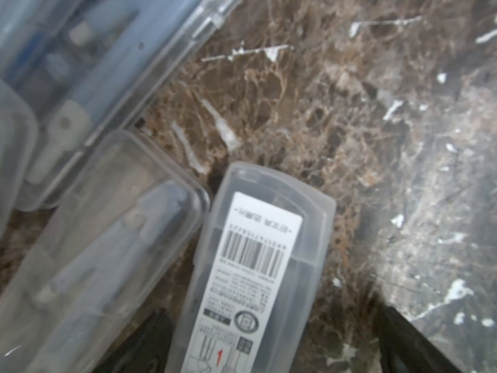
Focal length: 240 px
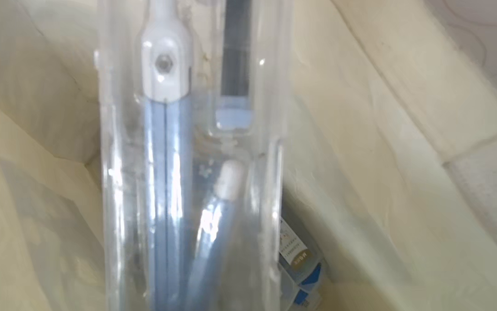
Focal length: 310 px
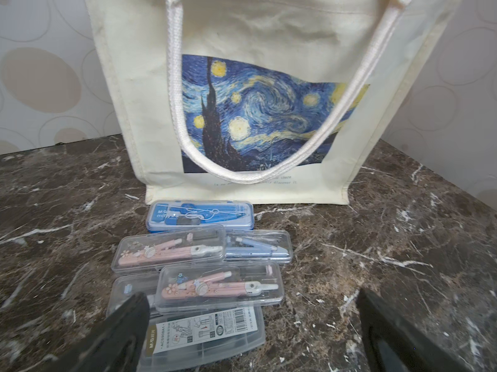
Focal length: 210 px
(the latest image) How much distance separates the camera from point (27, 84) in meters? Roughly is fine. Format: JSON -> {"value_m": 0.38}
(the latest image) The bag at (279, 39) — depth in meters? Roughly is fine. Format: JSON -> {"value_m": 0.20}
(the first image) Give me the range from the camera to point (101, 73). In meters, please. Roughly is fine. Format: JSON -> {"value_m": 0.10}
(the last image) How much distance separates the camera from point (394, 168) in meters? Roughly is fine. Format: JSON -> {"value_m": 0.48}
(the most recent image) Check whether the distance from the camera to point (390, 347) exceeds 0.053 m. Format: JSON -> {"value": true}
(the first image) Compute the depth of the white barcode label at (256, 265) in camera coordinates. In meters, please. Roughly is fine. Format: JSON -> {"value_m": 0.08}
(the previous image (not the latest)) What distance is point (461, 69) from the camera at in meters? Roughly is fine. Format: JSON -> {"value_m": 0.14}
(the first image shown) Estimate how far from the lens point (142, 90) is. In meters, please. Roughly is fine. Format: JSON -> {"value_m": 0.10}
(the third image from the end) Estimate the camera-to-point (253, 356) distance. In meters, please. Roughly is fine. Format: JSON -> {"value_m": 0.09}
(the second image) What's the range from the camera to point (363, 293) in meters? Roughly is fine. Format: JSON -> {"value_m": 0.26}
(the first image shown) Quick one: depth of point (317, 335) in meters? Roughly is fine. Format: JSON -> {"value_m": 0.10}
